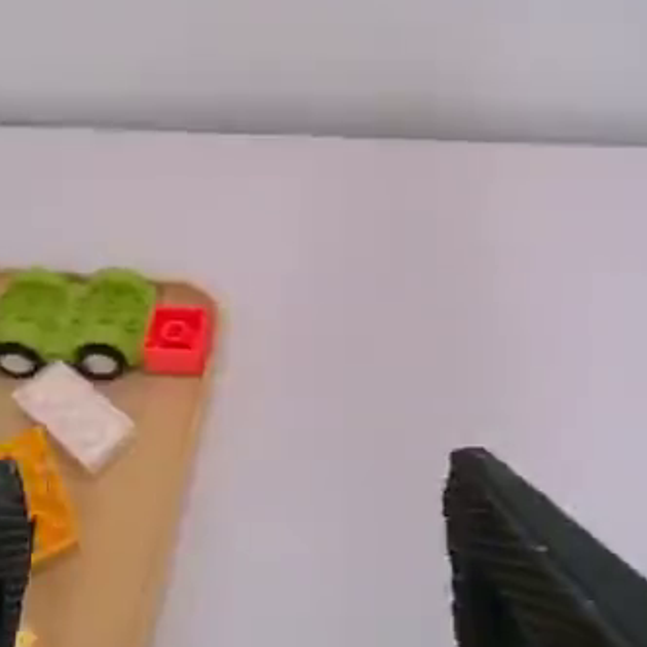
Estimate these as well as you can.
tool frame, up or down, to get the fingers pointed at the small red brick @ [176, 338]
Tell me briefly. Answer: Move the gripper down.
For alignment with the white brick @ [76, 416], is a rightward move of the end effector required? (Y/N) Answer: N
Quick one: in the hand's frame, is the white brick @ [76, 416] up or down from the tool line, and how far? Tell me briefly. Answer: It's 18.9 cm down.
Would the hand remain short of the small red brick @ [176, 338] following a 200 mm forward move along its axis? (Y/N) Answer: Y
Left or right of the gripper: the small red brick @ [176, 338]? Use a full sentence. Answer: Horizontally, the small red brick @ [176, 338] is offset from the gripper to the left.
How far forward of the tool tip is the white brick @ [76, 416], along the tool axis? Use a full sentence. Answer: Moving straight along its axis, the tool tip reaches the level of the white brick @ [76, 416] after 23.4 cm.
